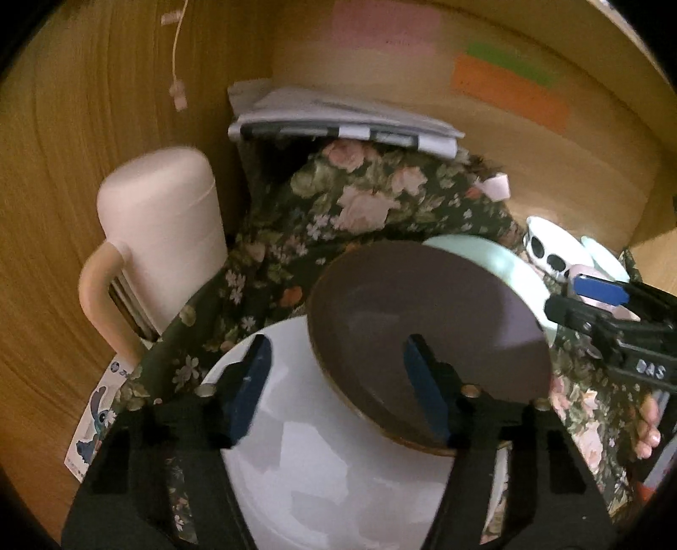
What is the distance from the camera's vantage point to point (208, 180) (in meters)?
0.13

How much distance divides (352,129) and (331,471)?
25.4cm

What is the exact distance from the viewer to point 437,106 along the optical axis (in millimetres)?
296

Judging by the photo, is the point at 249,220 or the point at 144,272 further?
the point at 249,220

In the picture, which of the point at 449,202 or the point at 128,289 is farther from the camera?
the point at 449,202

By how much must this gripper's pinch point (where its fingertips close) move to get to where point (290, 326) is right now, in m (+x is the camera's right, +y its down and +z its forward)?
(-0.034, 0.004, 0.050)

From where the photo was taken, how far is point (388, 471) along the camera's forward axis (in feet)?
0.40

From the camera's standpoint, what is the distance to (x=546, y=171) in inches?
11.95

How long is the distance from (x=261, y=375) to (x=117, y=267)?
97 millimetres

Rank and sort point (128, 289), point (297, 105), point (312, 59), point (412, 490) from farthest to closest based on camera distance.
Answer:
point (312, 59) > point (297, 105) > point (128, 289) > point (412, 490)

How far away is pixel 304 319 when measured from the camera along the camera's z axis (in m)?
0.19

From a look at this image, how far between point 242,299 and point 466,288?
0.639 ft

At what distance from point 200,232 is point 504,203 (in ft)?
1.42

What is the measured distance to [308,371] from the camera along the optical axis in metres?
0.17

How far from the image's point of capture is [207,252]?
14.7cm

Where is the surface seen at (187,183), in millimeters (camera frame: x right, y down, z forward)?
(-81, -48, 116)

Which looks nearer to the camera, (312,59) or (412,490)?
(412,490)

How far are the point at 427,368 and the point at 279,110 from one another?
0.24m

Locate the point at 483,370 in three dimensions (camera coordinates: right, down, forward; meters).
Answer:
(0.107, 0.072, 0.161)

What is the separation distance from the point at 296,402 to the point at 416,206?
212mm

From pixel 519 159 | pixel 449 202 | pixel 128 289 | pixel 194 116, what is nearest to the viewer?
pixel 128 289

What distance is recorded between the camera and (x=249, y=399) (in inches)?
3.31

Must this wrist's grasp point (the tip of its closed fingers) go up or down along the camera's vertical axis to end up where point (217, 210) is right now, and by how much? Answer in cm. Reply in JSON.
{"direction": "up", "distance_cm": 7.6}

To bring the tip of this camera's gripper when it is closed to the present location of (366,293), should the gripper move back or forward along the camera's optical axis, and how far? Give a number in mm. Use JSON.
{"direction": "forward", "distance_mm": 70}

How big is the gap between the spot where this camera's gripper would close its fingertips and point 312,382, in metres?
0.06

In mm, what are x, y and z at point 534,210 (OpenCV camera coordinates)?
(345, -110, 352)

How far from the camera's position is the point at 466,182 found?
24.5 centimetres
